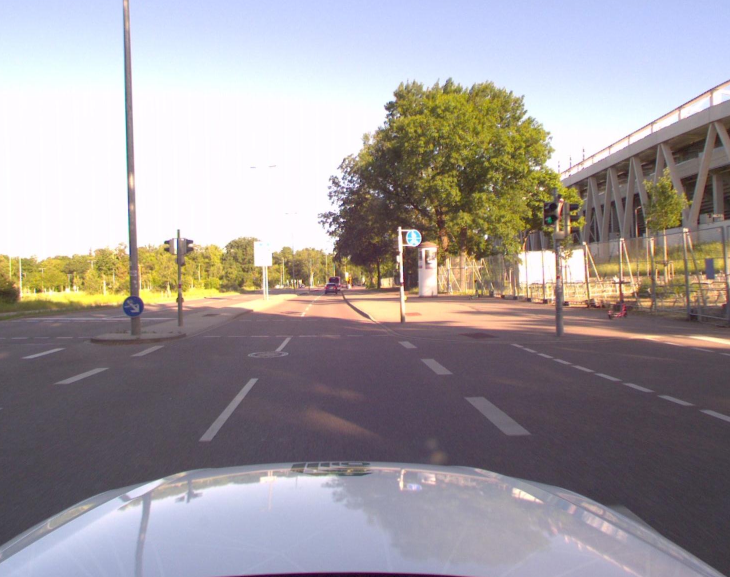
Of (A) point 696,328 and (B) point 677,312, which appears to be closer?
(A) point 696,328

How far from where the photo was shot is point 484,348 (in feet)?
34.5

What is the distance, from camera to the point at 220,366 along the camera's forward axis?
8.69 meters

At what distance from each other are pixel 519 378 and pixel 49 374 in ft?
25.9

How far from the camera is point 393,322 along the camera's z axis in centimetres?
1855

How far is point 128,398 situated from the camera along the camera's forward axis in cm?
642

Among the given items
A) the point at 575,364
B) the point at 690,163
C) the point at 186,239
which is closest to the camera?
the point at 575,364

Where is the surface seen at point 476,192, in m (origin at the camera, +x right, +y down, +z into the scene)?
(9.12, -7.95, 41.37)

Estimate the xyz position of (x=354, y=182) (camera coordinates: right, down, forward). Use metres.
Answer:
(-1.75, -15.55, 71.63)

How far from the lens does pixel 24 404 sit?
235 inches

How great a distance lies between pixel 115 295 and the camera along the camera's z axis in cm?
4717

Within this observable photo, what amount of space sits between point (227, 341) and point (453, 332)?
20.5ft

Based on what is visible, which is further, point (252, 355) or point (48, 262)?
point (48, 262)

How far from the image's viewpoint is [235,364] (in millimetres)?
9069

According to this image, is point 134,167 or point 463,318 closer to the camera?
point 134,167

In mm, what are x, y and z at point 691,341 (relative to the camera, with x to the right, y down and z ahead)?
(6693, 1068, 10697)

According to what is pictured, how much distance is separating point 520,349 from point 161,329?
1139 centimetres

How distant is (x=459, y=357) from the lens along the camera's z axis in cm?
938

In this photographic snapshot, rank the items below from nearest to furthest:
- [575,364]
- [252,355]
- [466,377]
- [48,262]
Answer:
[466,377] < [575,364] < [252,355] < [48,262]

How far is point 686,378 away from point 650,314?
12.0 meters

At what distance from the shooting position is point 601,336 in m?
11.6

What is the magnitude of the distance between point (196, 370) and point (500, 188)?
4114cm

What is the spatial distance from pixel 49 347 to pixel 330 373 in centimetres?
843
